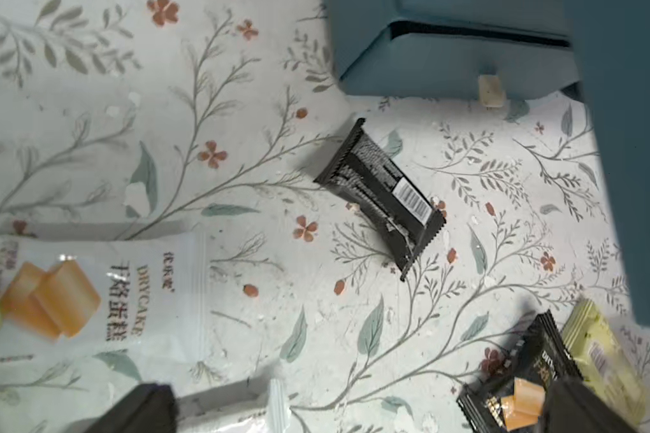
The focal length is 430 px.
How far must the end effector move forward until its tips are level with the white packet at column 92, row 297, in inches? 2.7 inches.
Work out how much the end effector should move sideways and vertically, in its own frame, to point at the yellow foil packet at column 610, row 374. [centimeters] It's 16.8 centimeters to the right and 17.0 centimeters down in the gripper's frame.
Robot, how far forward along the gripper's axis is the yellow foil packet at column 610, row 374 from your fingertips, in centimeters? About 14.1 centimeters along the axis.
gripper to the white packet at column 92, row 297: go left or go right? That's left.
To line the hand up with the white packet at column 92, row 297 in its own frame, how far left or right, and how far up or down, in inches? The in-plane displacement from the gripper axis to the white packet at column 92, row 297 amounts to 4.4 inches to the left and 1.4 inches down.
